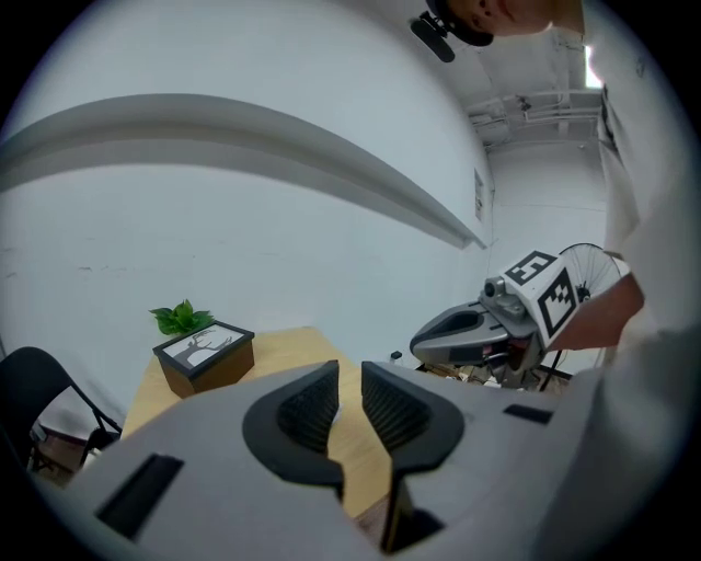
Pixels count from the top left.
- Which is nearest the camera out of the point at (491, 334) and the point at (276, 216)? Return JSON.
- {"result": "point at (491, 334)"}
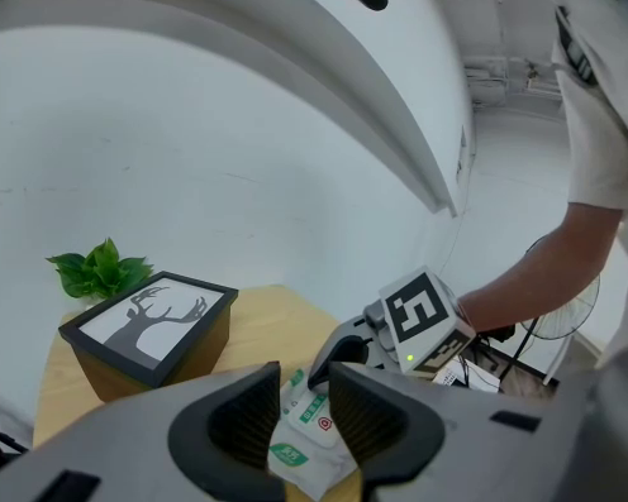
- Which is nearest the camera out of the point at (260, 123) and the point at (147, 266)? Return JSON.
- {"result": "point at (147, 266)"}
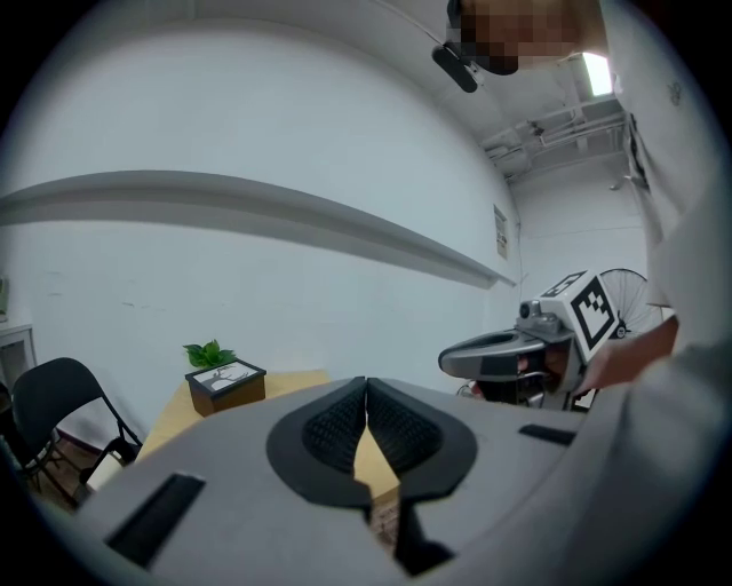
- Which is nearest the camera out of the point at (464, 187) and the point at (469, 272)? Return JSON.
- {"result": "point at (464, 187)"}
